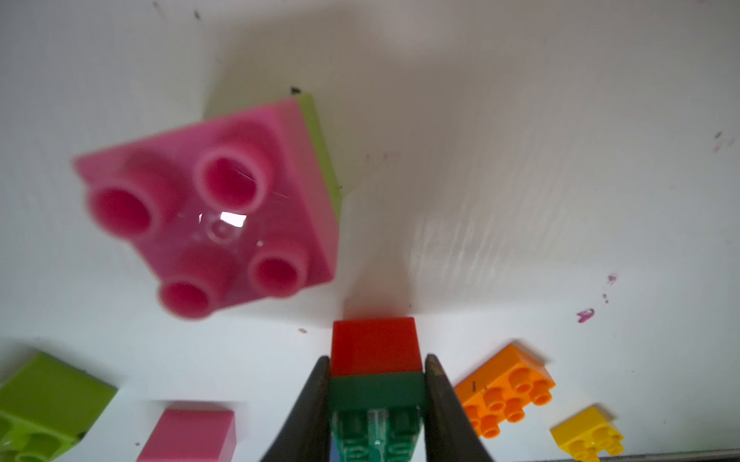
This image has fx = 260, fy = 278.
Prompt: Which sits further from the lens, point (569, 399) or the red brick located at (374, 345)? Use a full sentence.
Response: Given the red brick located at (374, 345) and point (569, 399), the farther one from the lens is point (569, 399).

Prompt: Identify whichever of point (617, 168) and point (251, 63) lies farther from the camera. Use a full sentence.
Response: Checking point (617, 168) against point (251, 63), the farther from the camera turns out to be point (617, 168).

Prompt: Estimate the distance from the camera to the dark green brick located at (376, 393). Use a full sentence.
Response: The image puts the dark green brick located at (376, 393) at a depth of 8.0 centimeters.

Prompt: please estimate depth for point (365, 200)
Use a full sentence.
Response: The image puts point (365, 200) at a depth of 9.2 centimeters.

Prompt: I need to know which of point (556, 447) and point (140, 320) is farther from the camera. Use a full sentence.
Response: Comparing point (556, 447) with point (140, 320), the object at greater depth is point (556, 447).

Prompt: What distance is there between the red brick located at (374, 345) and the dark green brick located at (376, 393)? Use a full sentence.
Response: The segment joining the red brick located at (374, 345) and the dark green brick located at (376, 393) has a length of 1.4 centimeters.

